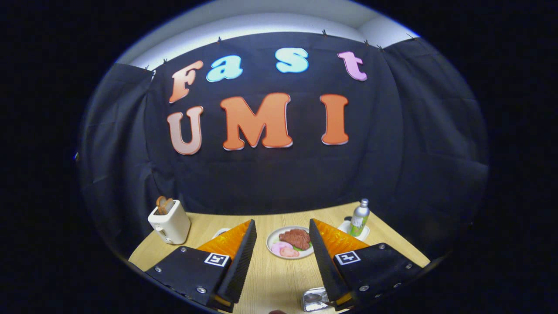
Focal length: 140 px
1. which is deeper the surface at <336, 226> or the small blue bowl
I don't see any small blue bowl in this image.
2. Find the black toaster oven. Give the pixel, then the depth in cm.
There isn't a black toaster oven in this view.
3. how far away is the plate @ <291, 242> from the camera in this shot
~45.4 cm
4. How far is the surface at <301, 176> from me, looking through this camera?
~71.6 cm
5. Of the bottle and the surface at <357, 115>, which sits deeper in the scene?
The surface at <357, 115>
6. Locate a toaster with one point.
<170, 221>
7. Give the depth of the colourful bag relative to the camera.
I can't find the colourful bag in this picture.
